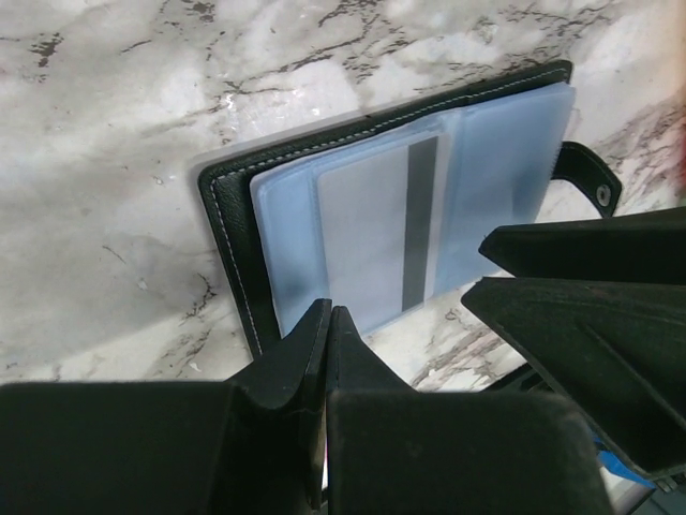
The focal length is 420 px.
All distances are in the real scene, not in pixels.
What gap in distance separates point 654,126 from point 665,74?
0.118ft

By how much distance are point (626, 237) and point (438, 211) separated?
6.8 centimetres

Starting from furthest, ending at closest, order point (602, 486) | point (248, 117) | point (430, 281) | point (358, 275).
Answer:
1. point (430, 281)
2. point (358, 275)
3. point (248, 117)
4. point (602, 486)

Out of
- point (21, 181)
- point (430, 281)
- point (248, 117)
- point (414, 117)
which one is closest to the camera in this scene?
point (21, 181)

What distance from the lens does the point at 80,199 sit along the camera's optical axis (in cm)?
10.8

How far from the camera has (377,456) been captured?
0.097 feet

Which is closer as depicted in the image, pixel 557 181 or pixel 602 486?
pixel 602 486

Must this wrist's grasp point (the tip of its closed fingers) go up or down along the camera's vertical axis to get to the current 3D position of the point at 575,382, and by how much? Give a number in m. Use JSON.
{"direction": "down", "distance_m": 0.022}

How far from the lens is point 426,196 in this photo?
0.163m

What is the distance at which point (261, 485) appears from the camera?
5.2 centimetres

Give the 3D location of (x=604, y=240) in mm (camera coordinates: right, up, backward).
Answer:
(96, 8, -155)

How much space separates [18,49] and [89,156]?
25mm

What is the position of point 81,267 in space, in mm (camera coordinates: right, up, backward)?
(-75, -1, -118)

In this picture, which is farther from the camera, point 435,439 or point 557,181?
point 557,181

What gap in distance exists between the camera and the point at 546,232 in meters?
0.163

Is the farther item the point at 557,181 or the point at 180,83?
the point at 557,181

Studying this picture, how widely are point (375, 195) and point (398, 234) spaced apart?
24 mm

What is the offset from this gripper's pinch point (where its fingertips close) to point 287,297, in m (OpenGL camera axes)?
(-0.015, 0.006, -0.006)

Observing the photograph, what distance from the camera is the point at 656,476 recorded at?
0.133 meters

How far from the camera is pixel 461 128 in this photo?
154 mm

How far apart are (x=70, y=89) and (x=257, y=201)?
2.08 inches

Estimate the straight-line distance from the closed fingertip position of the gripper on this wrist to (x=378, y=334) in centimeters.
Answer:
7.5

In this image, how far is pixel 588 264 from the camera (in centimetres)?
16.2

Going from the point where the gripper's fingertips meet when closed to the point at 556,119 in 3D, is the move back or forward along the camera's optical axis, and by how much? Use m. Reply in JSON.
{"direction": "forward", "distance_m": 0.025}

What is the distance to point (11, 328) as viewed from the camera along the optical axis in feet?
0.384

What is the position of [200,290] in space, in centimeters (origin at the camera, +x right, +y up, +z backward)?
(-5.0, -0.9, -14.4)
